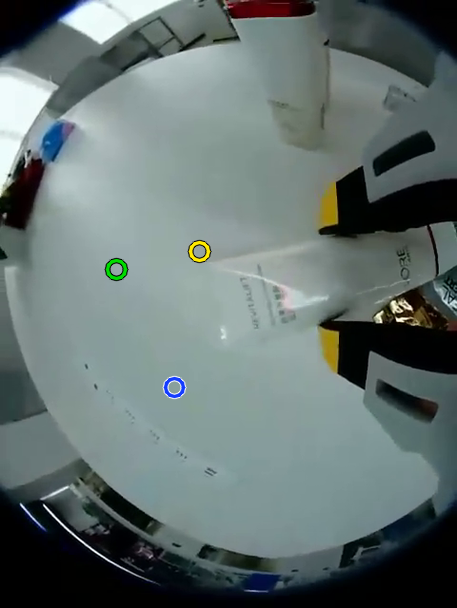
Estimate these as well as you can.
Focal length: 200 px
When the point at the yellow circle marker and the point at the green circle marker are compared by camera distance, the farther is the point at the green circle marker.
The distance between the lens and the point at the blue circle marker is 6.7 inches.
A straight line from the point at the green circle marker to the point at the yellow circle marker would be 4.2 inches long.
